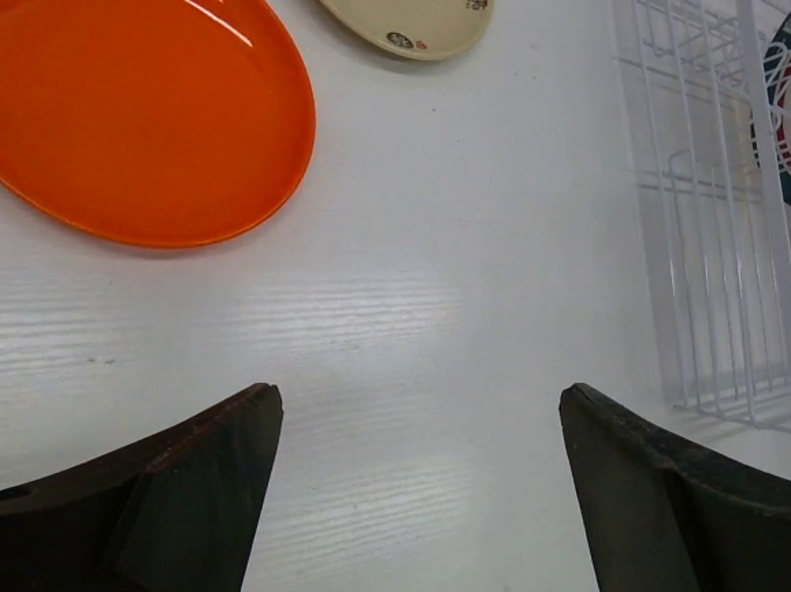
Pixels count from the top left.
[INFO] Euclidean distance to the orange-red plate at (x=159, y=116) from fingertips: 0.196 m
[INFO] fingertips → the tan plate at (x=433, y=30): 0.281 m
